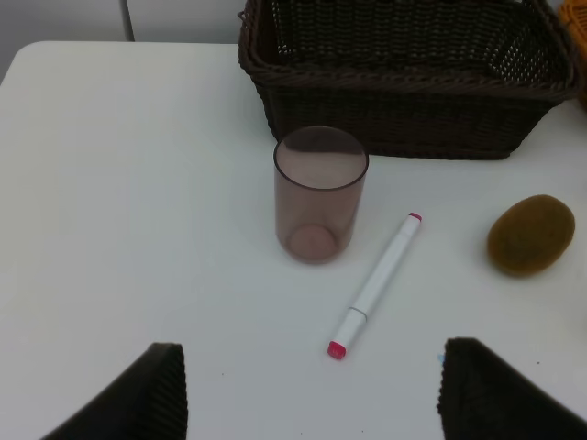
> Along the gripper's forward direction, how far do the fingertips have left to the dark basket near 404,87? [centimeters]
38.4
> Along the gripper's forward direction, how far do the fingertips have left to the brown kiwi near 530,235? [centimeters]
31.6
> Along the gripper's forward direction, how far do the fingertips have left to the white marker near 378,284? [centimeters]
29.4
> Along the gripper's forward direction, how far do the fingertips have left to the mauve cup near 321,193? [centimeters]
27.0
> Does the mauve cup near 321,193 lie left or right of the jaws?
right
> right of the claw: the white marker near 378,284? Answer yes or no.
Yes.
